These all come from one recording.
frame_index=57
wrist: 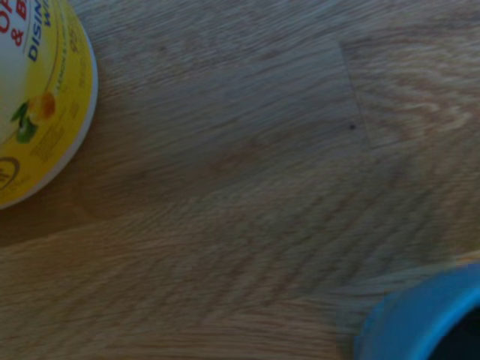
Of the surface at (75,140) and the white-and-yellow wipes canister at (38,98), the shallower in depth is the white-and-yellow wipes canister at (38,98).
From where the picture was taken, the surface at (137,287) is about 0.191 m away.
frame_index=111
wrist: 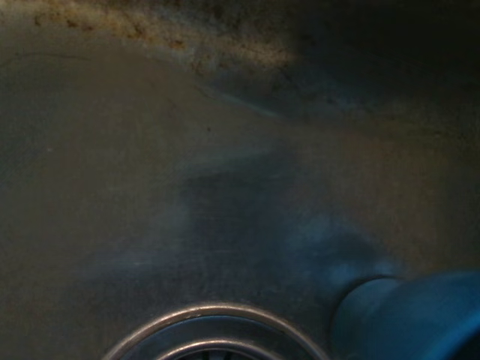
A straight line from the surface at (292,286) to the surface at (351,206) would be 0.040 m long.
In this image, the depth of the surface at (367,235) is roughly 0.183 m.
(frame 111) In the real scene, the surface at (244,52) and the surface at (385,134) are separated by 0.067 m, point to point.
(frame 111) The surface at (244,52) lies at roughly 0.181 m from the camera.
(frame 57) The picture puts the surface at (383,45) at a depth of 0.203 m.
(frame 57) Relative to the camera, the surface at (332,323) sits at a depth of 0.188 m.
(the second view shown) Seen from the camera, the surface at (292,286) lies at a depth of 0.178 m.
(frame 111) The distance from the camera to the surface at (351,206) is 0.183 m.
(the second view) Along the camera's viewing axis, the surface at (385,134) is 0.187 m out.
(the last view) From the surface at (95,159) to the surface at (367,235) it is 0.112 m.
